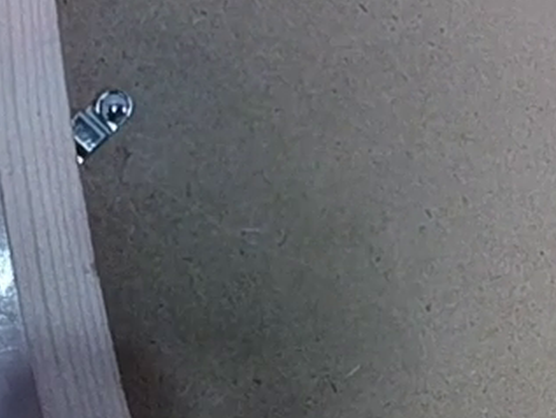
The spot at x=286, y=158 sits 14 cm from the camera.
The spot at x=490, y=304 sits 15 cm from the camera.
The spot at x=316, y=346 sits 13 cm from the camera.
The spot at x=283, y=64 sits 14 cm from the camera.
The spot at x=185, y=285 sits 13 cm from the camera.
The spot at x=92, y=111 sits 13 cm from the camera.
